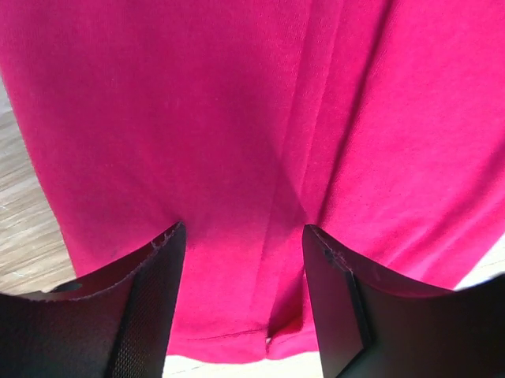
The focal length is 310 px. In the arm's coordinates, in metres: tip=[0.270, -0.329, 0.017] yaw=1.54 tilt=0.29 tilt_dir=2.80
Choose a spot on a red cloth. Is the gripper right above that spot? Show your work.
Red cloth: pixel (248, 121)
Spot straight below the gripper: (246, 227)
Error right in the picture ≈ 0.000 m
Error up in the picture ≈ 0.054 m
Picture right, in the arm's axes = (cos(yaw), sin(yaw)) = (cos(1.54), sin(1.54)) = (0.031, 1.000)
Picture up, in the arm's axes = (-sin(yaw), cos(yaw)) = (-1.000, 0.031)
Move = error right × picture right + error up × picture up = 0.000 × (0.031, 1.000) + 0.054 × (-1.000, 0.031) = (-0.054, 0.002) m
Target = tip + move = (0.270, -0.329) + (-0.054, 0.002) = (0.216, -0.327) m
Distance to move = √((-0.054)² + 0.002²) = 0.054 m
Lined up (within 0.02 m)? 0.054 ≥ 0.02, so no
